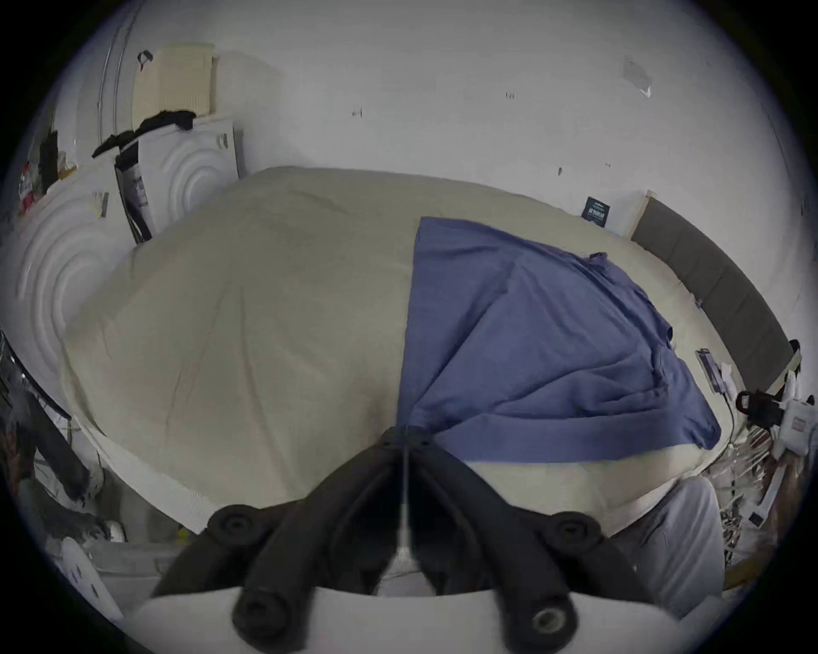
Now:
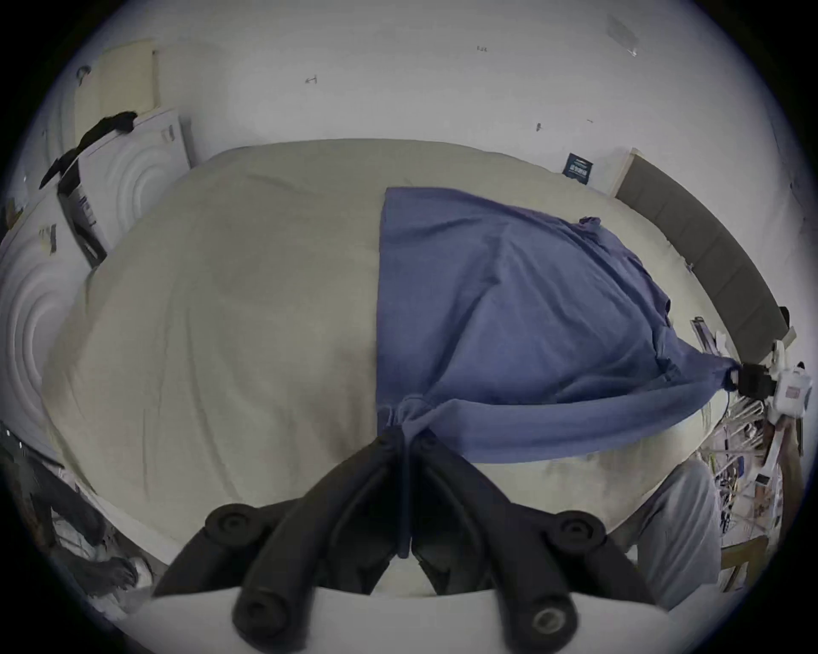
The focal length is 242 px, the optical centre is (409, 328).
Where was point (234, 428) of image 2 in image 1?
[270, 389]
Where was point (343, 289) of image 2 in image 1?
[380, 292]
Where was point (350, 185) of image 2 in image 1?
[388, 212]
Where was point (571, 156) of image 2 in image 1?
[590, 199]
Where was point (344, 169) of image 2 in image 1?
[382, 198]
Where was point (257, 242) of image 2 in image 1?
[306, 247]
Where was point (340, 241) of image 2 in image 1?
[379, 256]
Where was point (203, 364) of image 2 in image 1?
[248, 335]
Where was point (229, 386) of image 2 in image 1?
[271, 354]
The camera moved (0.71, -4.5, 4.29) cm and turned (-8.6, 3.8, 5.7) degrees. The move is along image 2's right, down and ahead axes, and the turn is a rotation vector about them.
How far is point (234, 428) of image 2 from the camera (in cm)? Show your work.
In image 1: (270, 389)
Lens distortion: too large to triangulate
Estimated depth ≈ 16.4 cm
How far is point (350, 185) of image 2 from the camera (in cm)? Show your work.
In image 1: (388, 212)
Lens distortion: too large to triangulate
Estimated depth ≈ 41.4 cm
